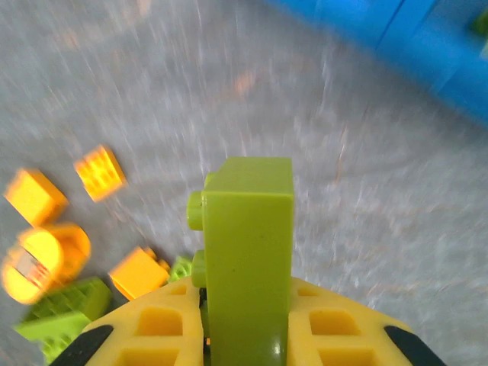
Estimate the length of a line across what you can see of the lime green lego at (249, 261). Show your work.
Actual size ≈ 1.9 cm
Opposite edges: (205, 261), (290, 261)
Size in pixels = 290 - 205 = 85 px
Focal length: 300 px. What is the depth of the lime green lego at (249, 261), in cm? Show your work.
Distance = focal length × actual size / size in pixels = 300 × 1.9 / 85 = 6.7 cm
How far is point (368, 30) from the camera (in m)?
0.16
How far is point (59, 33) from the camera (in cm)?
26.2
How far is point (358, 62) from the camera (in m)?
0.21
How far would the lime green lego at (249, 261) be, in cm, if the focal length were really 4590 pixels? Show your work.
Distance = focal length × actual size / size in pixels = 4590 × 1.9 / 85 = 102.6 cm
